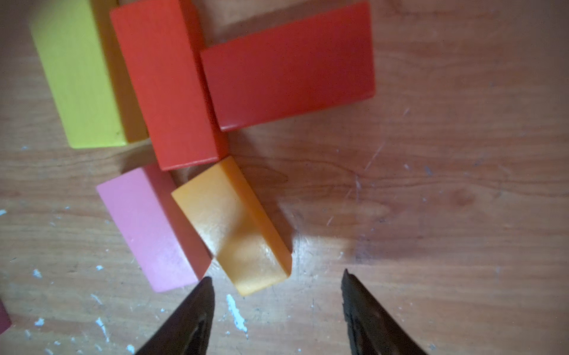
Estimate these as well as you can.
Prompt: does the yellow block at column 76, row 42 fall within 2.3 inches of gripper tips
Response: no

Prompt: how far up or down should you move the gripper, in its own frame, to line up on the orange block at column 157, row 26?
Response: up 4.0 inches

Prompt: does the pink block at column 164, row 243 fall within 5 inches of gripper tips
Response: yes

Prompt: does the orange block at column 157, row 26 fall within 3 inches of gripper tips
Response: no

